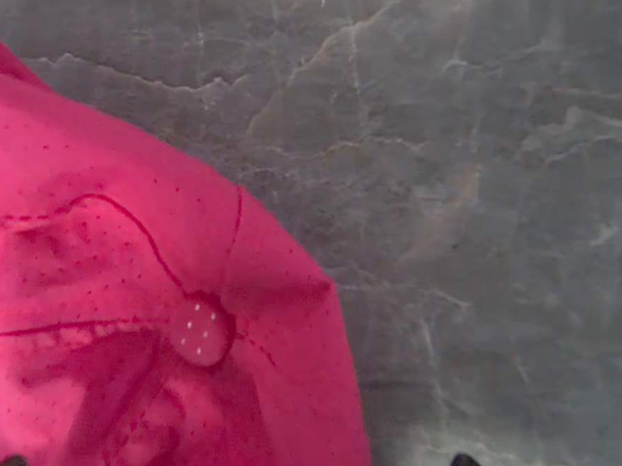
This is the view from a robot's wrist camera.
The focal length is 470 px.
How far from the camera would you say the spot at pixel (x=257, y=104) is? The spot at pixel (x=257, y=104) is at a depth of 12.2 cm.
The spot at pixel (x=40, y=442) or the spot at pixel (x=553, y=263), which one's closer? Looking at the spot at pixel (x=553, y=263) and the spot at pixel (x=40, y=442), the camera sits closer to the spot at pixel (x=40, y=442).
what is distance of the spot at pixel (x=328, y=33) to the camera The z-distance from the camera to the spot at pixel (x=328, y=33) is 11.7 cm.
